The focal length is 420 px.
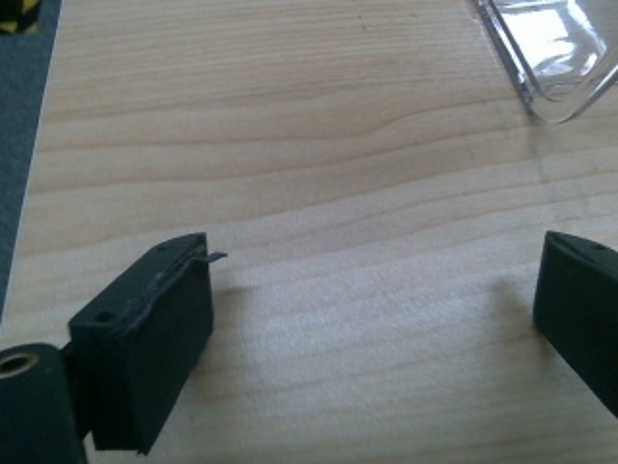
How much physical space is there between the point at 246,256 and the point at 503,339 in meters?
0.081

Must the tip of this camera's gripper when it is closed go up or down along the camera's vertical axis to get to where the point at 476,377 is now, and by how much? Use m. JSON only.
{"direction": "down", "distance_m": 0.034}

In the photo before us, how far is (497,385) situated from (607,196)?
7.6cm

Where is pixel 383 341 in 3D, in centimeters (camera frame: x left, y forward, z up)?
(-2.2, 12.1, -3.2)

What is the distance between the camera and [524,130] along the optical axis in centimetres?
14.6

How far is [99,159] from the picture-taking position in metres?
0.150

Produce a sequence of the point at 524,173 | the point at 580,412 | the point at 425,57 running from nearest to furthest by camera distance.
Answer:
1. the point at 580,412
2. the point at 524,173
3. the point at 425,57

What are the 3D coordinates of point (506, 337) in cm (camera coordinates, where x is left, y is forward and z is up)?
(-5.8, 12.0, -3.1)

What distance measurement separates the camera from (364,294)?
127 millimetres

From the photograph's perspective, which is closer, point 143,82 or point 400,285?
point 400,285

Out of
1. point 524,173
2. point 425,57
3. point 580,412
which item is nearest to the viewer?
point 580,412

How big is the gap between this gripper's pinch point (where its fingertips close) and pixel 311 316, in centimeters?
2.6

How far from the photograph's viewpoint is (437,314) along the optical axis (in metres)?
0.124

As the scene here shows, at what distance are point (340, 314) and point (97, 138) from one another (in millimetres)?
107

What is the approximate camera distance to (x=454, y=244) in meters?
0.132

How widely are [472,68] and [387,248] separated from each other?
82mm

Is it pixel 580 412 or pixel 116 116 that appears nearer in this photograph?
pixel 580 412

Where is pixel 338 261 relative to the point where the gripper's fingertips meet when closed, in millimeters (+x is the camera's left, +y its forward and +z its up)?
(6, 19, -2)

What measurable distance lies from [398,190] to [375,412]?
7.0 centimetres

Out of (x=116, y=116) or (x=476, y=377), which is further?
(x=116, y=116)

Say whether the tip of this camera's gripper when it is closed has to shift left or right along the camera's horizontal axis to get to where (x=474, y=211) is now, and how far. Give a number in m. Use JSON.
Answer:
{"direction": "right", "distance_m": 0.039}

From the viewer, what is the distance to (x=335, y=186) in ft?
0.464

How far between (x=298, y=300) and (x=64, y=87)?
0.122 metres

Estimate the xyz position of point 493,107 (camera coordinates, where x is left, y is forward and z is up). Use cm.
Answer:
(-6.8, 15.1, 4.6)

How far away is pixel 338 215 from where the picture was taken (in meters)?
0.137

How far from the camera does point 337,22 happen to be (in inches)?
6.70

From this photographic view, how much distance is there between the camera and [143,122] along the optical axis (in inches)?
6.10
